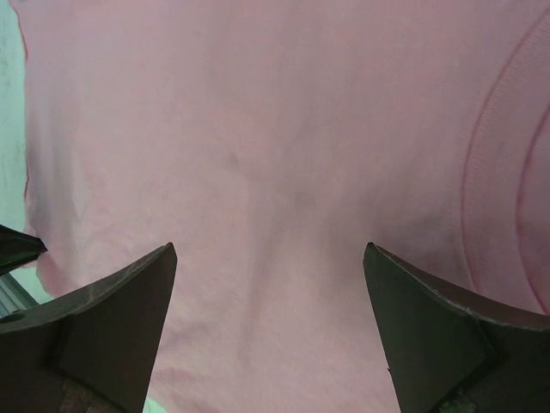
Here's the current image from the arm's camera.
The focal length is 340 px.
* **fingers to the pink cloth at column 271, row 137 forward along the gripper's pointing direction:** 3.0 inches
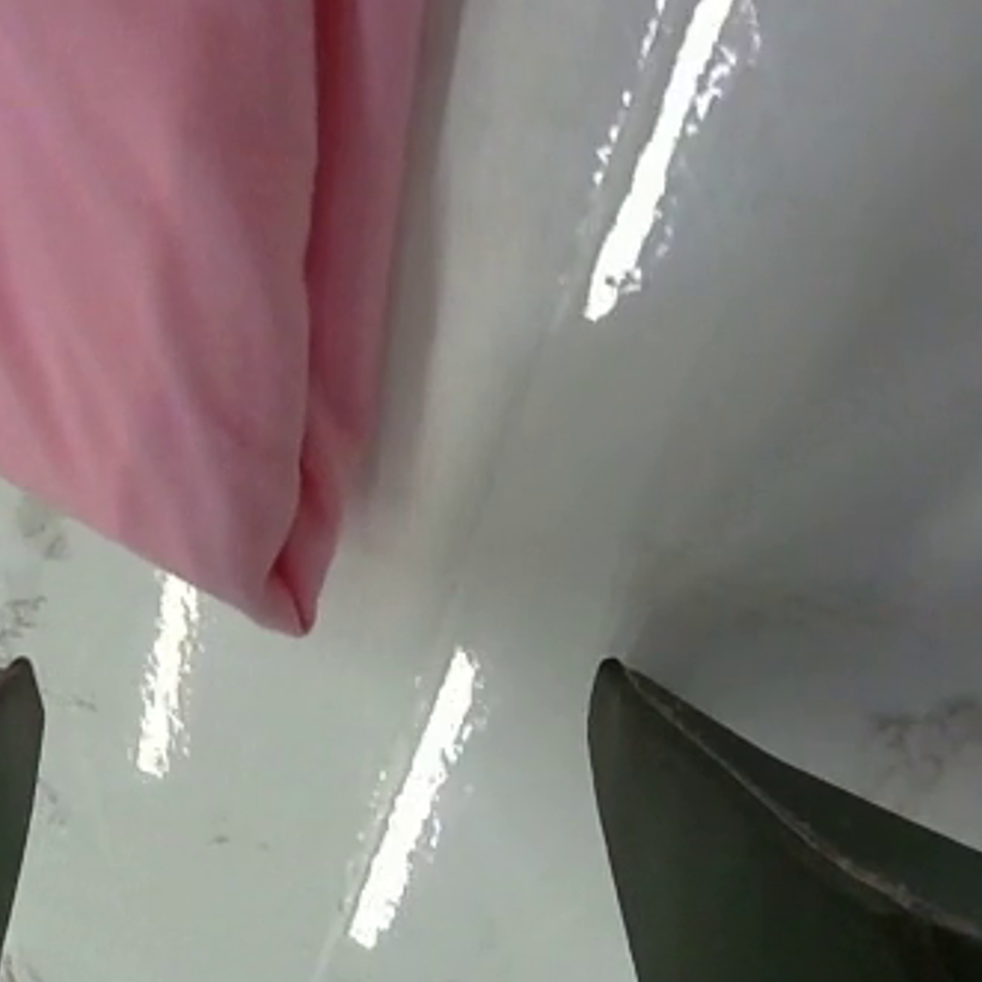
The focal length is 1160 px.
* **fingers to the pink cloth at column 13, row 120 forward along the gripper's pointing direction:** 2.5 inches
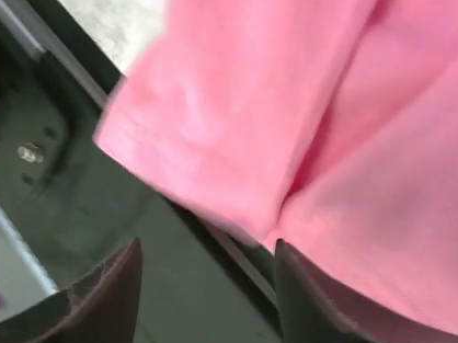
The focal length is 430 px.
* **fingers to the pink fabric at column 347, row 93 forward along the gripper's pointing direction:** 2.1 inches
